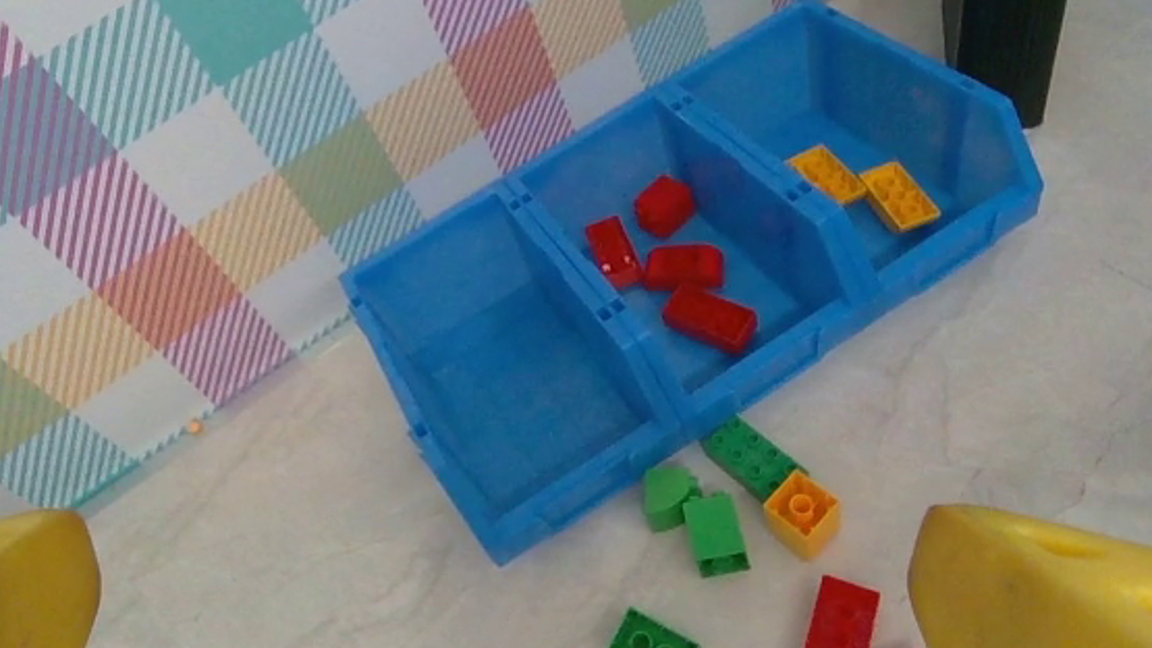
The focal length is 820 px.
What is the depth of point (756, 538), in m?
0.53
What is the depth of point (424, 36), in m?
0.69
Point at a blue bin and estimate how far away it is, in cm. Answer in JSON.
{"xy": [544, 385], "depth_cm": 65.0}
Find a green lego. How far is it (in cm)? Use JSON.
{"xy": [646, 646], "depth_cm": 49.1}
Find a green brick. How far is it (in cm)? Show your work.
Location: (710, 516)
Endpoints: (707, 496), (723, 571)
Apparent span = √((723 - 707)² + (571 - 496)²) = 77 px
Physical span ≈ 4.6 cm
Distance from the camera = focal length × physical span / apparent span = 820 × 4.6 / 77 = 49.0 cm
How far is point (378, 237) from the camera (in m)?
0.77
